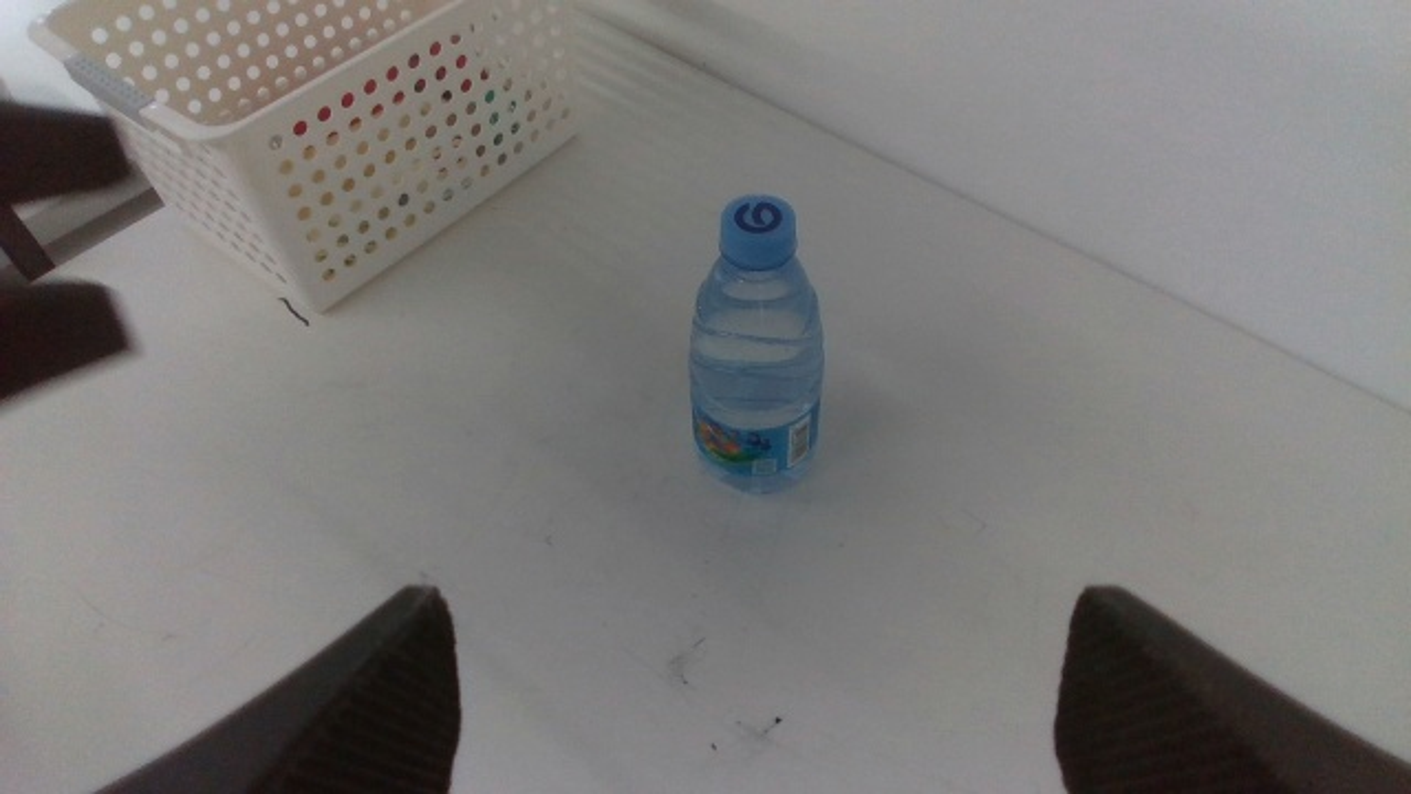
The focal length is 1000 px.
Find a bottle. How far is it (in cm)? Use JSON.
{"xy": [757, 351], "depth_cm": 44.0}
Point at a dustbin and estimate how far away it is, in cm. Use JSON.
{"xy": [331, 135], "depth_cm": 53.9}
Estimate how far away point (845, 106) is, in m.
0.716
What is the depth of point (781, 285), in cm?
41.7
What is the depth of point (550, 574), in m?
0.499
